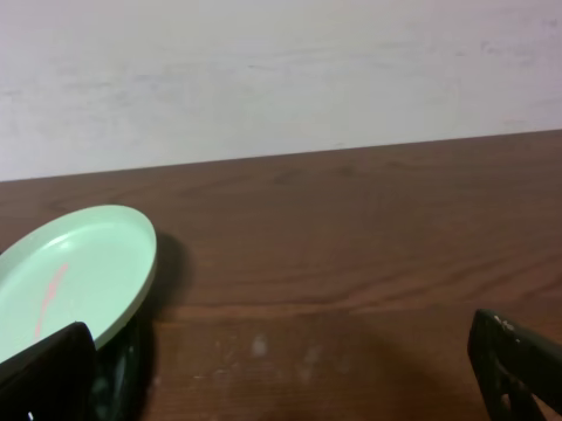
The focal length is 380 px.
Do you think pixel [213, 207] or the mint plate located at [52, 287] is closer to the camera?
mint plate located at [52, 287]

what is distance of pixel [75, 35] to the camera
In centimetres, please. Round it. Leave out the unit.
51

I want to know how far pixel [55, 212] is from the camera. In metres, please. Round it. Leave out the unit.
0.51

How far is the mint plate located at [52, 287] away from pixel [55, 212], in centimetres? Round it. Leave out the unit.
20

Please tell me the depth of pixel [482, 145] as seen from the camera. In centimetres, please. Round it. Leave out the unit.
58

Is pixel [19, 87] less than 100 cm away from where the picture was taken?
Yep

